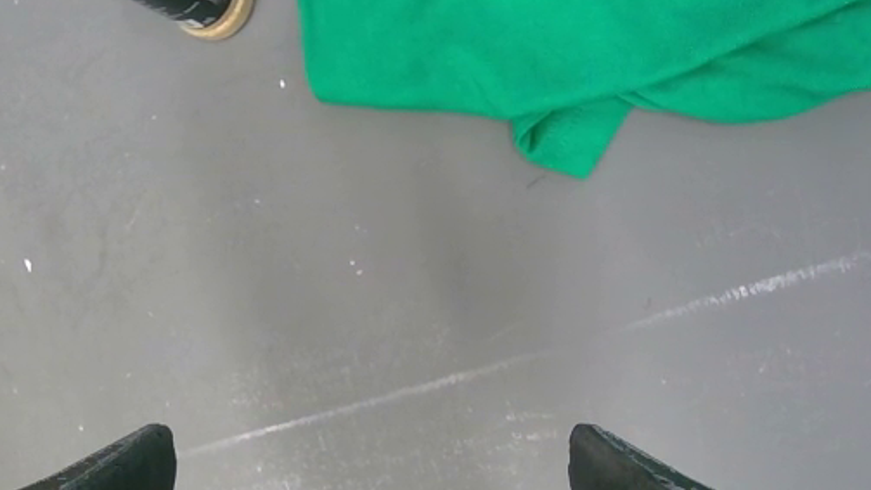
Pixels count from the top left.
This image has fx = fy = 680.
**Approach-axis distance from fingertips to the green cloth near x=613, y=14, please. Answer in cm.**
About 15.9 cm along the axis.

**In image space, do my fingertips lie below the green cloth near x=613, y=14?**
Yes.

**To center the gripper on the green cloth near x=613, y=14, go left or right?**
Right, no doubt.

